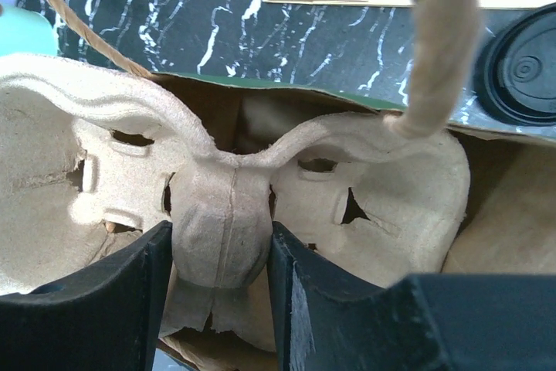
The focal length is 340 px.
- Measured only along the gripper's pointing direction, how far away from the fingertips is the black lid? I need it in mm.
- 138 millimetres
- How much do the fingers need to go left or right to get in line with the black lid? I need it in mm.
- 222 millimetres to the right
